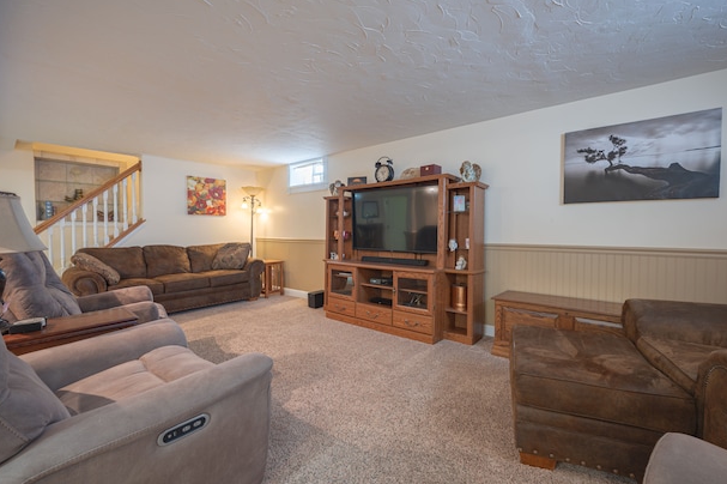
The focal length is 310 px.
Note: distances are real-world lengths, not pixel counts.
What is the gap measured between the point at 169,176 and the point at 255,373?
16.7ft

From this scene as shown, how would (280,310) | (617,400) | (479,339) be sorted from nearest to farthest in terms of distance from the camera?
(617,400), (479,339), (280,310)

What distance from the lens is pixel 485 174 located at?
11.0 feet

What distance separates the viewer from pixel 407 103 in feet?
9.47

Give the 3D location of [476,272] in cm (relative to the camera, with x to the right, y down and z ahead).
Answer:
(114, 31, 313)

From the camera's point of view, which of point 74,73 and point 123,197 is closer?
point 74,73

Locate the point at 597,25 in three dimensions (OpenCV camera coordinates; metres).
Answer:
(1.36, -1.26, 1.80)

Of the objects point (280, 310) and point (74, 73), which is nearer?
point (74, 73)

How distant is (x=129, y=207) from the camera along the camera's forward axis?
5204mm

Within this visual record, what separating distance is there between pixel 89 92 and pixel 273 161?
2.61 meters

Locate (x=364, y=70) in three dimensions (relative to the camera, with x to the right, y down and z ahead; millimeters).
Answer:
(9, -1267, 2288)

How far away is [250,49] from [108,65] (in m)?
1.10

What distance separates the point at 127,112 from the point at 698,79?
4.98m

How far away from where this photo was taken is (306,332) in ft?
11.2

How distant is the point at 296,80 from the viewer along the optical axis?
8.04 ft

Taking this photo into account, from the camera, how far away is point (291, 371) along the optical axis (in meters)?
2.48

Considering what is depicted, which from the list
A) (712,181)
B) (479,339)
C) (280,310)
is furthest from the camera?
(280,310)

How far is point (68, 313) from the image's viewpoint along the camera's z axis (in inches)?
83.1

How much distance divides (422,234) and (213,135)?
281 cm

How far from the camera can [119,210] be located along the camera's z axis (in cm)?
549

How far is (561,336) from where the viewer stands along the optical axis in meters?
1.94

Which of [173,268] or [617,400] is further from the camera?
[173,268]

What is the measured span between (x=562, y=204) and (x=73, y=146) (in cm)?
617
